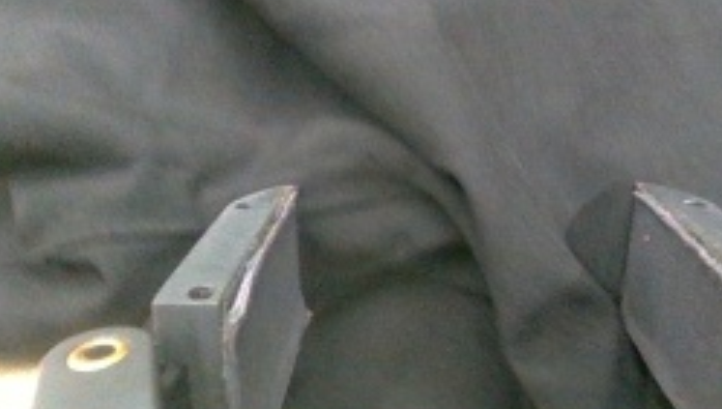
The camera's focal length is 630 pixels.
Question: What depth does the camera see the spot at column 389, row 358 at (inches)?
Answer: Its depth is about 4.4 in.

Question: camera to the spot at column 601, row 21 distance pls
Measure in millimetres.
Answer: I'd estimate 139 mm.

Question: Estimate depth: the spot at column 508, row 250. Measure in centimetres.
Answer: Roughly 9.9 cm from the viewpoint.

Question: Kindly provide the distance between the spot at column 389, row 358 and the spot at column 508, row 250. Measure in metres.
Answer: 0.030 m or so.

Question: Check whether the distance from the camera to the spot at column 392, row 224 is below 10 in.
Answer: Yep

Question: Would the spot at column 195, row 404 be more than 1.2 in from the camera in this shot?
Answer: Yep

